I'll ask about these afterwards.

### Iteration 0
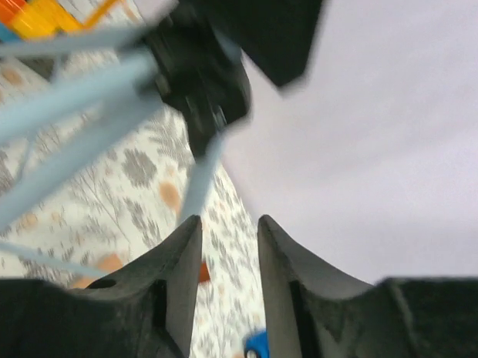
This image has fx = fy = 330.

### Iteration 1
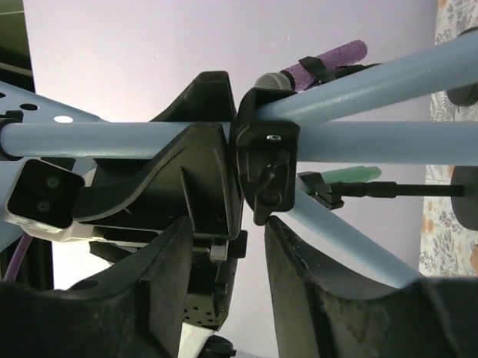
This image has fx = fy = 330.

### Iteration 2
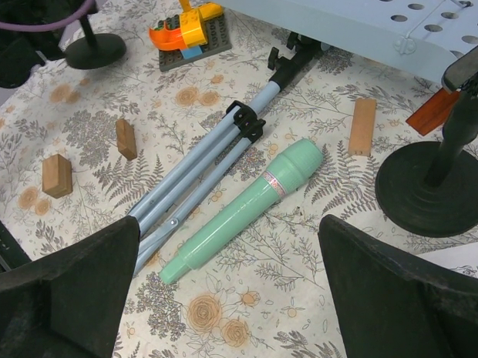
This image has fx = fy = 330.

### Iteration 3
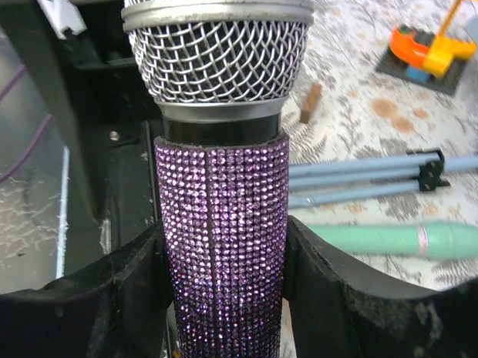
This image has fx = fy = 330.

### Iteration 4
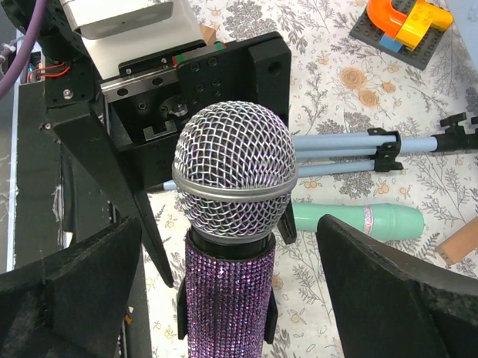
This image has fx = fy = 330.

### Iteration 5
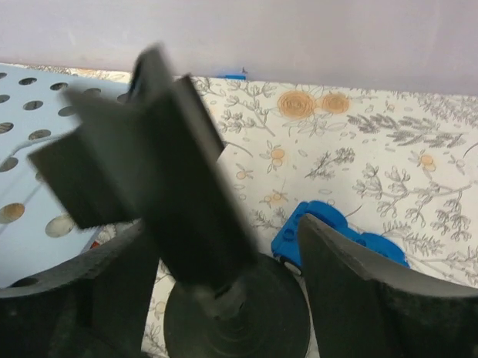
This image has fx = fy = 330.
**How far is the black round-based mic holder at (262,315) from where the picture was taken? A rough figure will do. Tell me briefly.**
Somewhere near 24 cm.

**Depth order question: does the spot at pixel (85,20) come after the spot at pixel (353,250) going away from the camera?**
Yes

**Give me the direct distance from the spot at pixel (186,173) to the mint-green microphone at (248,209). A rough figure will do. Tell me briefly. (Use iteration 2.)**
It comes to 10 cm.

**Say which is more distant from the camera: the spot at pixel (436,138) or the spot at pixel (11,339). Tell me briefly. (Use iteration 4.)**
the spot at pixel (436,138)

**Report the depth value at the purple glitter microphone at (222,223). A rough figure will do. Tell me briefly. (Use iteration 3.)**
Approximately 9 cm.

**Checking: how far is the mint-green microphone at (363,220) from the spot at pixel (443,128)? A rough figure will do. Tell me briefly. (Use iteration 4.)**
Straight line: 21 cm.

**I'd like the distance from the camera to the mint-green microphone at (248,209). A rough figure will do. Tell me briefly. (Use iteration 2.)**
Depth: 38 cm.

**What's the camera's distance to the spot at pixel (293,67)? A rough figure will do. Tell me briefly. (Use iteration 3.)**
Estimated at 9 cm.

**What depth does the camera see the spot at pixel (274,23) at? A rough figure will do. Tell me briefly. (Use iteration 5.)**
That's 32 cm.

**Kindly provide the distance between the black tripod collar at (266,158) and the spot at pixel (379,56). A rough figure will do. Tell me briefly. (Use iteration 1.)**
~67 cm

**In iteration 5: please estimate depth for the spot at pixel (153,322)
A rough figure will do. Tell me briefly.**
Close to 26 cm.

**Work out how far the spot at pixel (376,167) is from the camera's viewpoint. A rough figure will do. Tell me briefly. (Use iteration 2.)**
It's 40 cm away.

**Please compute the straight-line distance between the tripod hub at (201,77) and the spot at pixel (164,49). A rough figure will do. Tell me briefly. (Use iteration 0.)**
About 2 cm, straight-line.

